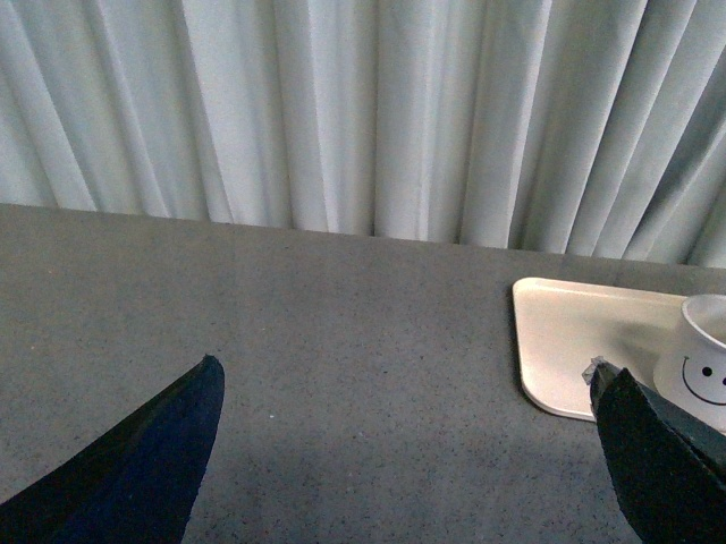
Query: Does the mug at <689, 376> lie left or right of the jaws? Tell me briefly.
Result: I'm going with right.
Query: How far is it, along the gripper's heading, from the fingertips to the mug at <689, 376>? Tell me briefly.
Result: About 219 mm along the axis.
